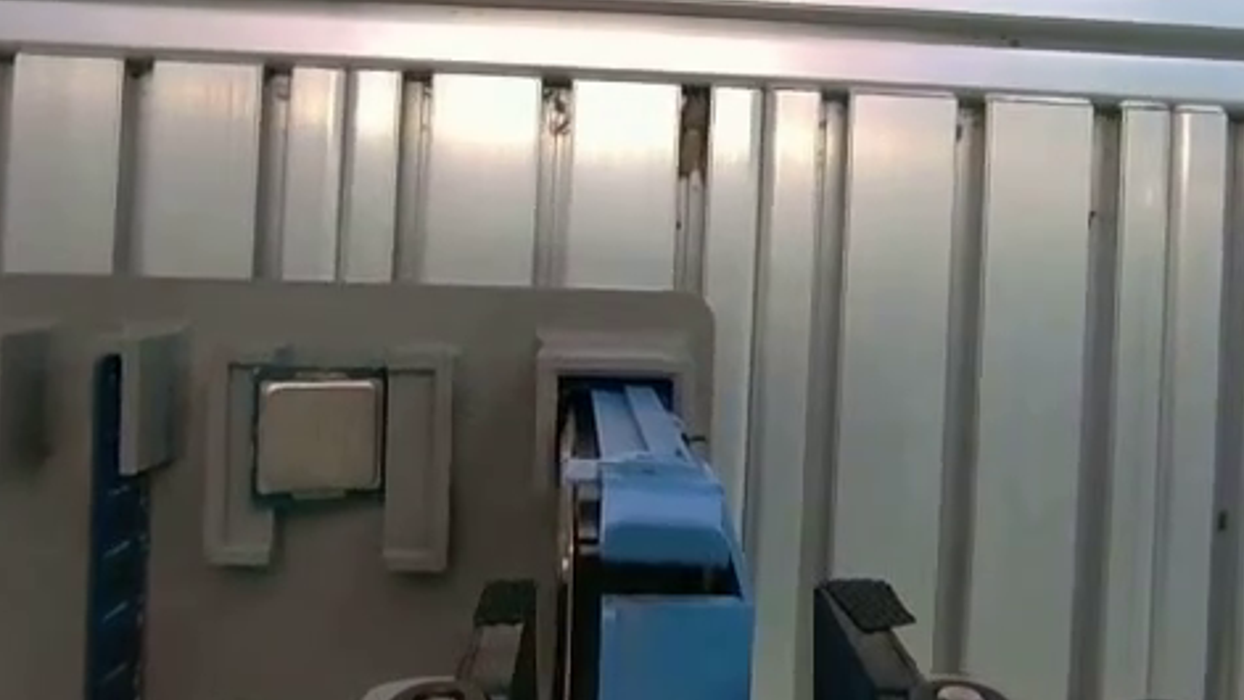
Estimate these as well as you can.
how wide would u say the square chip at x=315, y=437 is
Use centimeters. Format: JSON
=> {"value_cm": 3.2}
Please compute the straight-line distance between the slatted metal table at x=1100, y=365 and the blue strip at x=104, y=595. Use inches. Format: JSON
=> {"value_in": 11.0}
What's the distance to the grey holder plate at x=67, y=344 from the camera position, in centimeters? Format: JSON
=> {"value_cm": 28.6}
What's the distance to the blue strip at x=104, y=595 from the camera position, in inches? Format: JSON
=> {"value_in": 10.5}
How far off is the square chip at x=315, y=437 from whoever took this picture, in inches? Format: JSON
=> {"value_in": 11.0}
